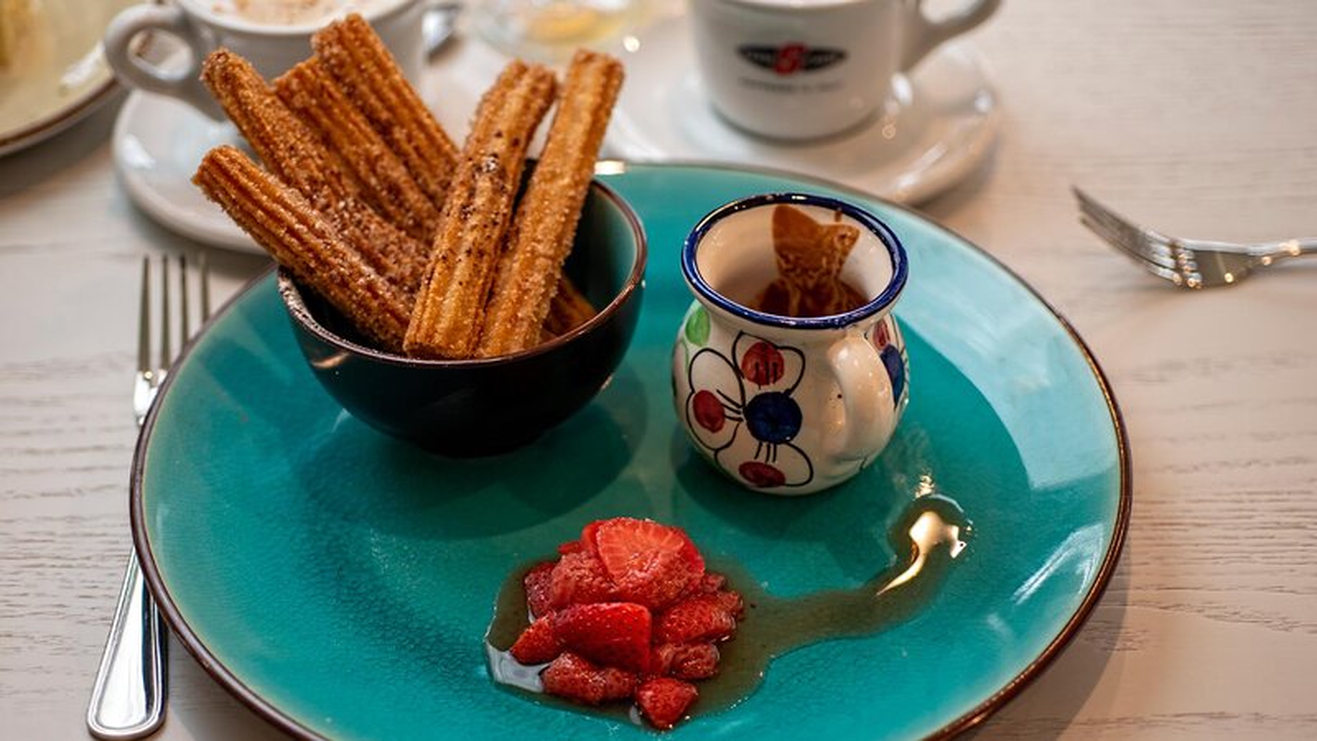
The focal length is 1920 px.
line length the churro stick at (x=552, y=208) to the white saucer at (x=853, y=158) (centimetres)	18.0
farthest of the sliced strawberry at (x=639, y=542) and the white saucer at (x=853, y=158)	white saucer
range to the black ceramic bowl (centimetres)	52.1
viewer distance to the churro stick at (x=552, y=208) (centimetres)	56.0
depth to the surface at (x=32, y=145) (centimetres)	71.9
